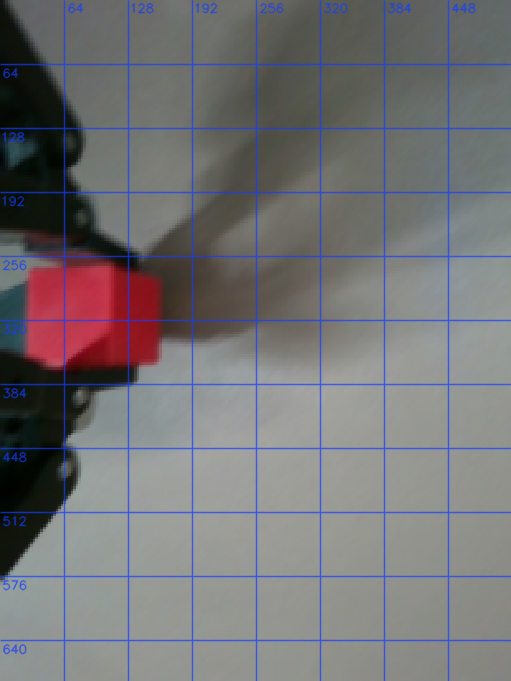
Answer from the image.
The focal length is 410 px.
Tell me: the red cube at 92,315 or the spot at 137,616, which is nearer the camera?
the red cube at 92,315

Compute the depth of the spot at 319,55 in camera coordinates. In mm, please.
149 mm

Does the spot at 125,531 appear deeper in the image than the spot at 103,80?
yes

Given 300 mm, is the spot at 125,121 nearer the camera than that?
yes

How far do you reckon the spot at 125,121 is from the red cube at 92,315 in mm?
96 mm

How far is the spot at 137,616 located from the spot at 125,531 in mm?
50 mm

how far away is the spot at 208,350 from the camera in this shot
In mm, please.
184 mm

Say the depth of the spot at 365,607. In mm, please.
177 mm

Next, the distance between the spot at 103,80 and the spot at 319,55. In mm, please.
95 mm

